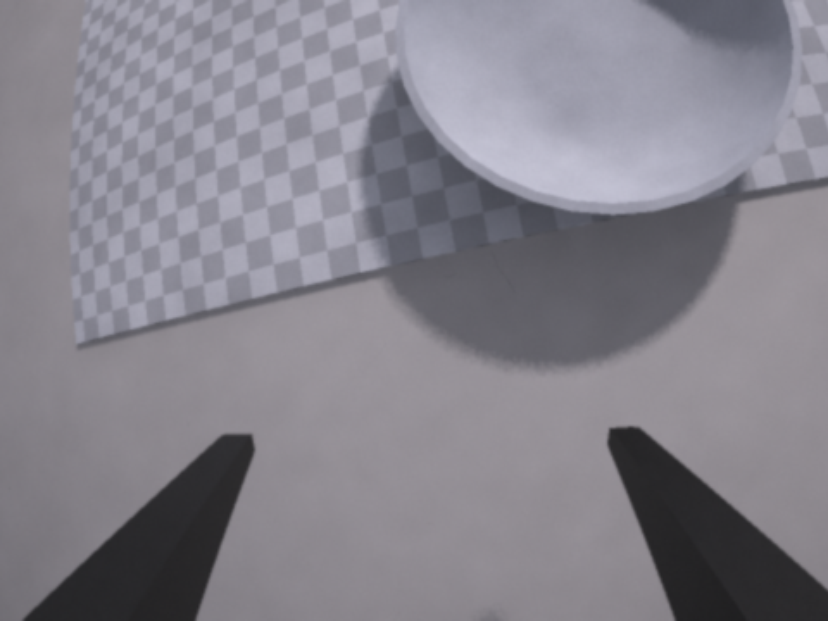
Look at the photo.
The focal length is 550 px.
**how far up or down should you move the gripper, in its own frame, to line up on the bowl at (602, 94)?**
up by 3.0 inches

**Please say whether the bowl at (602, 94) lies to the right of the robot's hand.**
yes

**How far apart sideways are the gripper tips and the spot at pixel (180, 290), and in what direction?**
left by 4.0 inches

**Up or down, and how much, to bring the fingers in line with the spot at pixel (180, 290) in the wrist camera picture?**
up by 0.1 inches

